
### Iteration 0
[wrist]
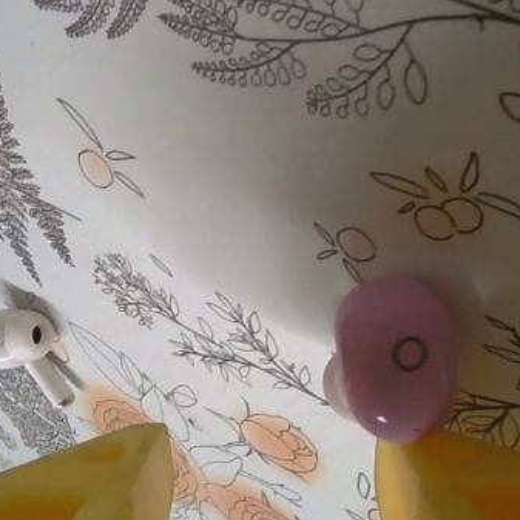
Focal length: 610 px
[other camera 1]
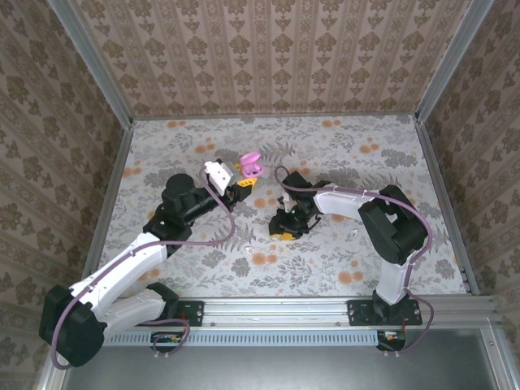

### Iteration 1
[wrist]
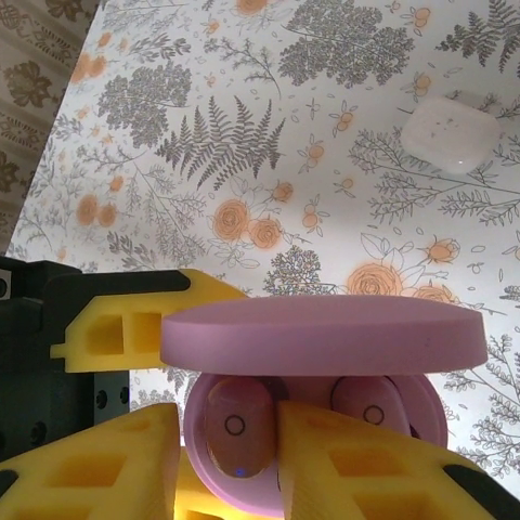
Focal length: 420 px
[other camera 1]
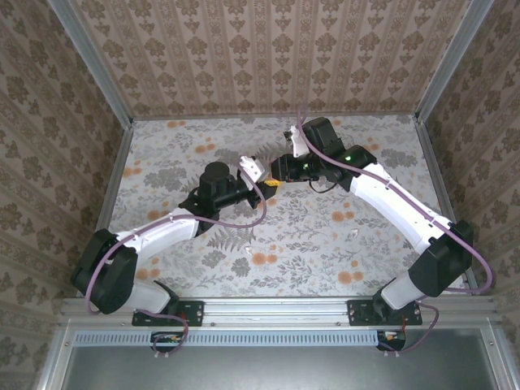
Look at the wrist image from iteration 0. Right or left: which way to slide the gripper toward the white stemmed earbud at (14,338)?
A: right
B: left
B: left
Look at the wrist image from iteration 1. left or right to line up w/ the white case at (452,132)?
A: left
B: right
B: right
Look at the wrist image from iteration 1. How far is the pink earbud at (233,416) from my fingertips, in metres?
0.010m
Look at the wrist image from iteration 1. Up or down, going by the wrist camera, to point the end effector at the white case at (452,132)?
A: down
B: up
B: up
